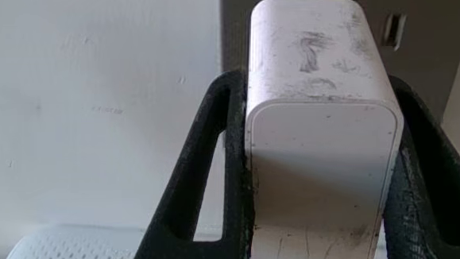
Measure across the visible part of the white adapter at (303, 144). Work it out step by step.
Actual size ≈ 2.9 cm
Endpoints: (245, 143), (398, 148)
Size in the image = √((398 − 245)² + (148 − 143)²) = 153 px
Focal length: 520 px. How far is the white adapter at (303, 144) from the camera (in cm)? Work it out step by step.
Distance = focal length × actual size ÷ size in the image = 520 × 2.9 ÷ 153 = 9.9 cm
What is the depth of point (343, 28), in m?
0.113
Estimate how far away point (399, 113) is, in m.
0.094
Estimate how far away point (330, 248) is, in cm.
11.4
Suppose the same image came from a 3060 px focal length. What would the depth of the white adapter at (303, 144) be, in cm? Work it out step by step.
Distance = focal length × actual size ÷ size in the image = 3060 × 2.9 ÷ 153 = 58.0 cm
